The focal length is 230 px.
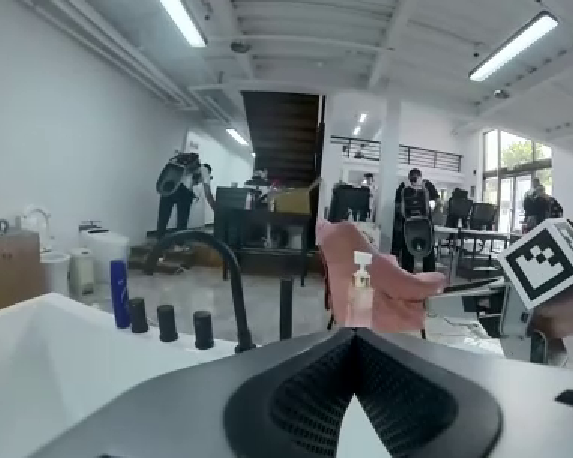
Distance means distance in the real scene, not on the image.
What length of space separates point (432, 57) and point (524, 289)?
123.82 inches

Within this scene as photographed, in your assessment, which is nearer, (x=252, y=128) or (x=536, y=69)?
(x=536, y=69)

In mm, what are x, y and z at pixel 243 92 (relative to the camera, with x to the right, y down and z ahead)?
(-809, -2243, 3515)

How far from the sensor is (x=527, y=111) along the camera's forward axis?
2.069 m

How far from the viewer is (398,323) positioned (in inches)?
44.73

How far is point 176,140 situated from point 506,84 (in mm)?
5504

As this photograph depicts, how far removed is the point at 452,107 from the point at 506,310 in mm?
3867

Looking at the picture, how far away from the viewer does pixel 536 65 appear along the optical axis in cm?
119.8

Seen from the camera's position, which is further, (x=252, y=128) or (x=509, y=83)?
(x=252, y=128)

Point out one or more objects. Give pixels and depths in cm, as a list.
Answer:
- bottle [360,293]: 45.9 cm

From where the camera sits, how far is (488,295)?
6.87 inches

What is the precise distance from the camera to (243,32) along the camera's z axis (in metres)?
2.236

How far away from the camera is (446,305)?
0.221 meters

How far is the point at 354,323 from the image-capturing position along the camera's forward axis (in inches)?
18.19

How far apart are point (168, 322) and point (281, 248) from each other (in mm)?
2610

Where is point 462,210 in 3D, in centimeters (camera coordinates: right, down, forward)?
(294.5, -28.0, 305.5)

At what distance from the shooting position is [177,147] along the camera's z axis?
13.718 ft

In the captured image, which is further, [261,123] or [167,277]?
[261,123]
